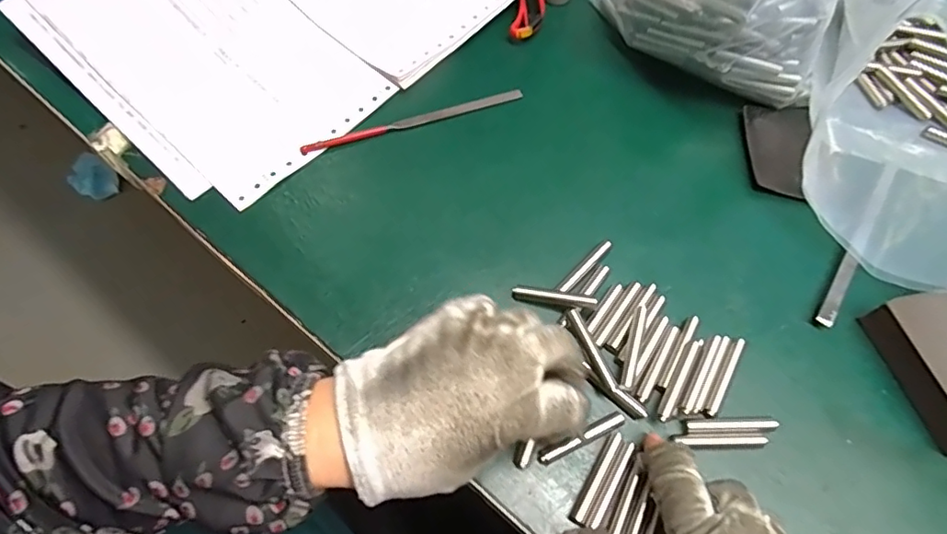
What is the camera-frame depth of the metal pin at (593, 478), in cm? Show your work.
Edge pixels: (619, 432), (574, 522)
Real size parallel to the image plane ≈ 5.0 cm
Size in pixels = √((619 - 574)² + (522 - 432)²) = 101 px
Focal length ≈ 550 px
Distance = focal length · real size / size in pixels = 550 · 5.0 / 101 = 27.2 cm
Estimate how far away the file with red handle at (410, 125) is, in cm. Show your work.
Edge pixels: (299, 151), (522, 92)
Real size parallel to the image plane ≈ 15.8 cm
Size in pixels = √((522 - 299)² + (151 - 92)²) = 231 px
Distance = focal length · real size / size in pixels = 550 · 15.8 / 231 = 37.6 cm
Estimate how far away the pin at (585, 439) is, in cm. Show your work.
Edge pixels: (538, 462), (624, 415)
Real size parallel to the image plane ≈ 5.0 cm
Size in pixels = √((624 - 538)² + (462 - 415)²) = 98 px
Distance = focal length · real size / size in pixels = 550 · 5.0 / 98 = 28.1 cm
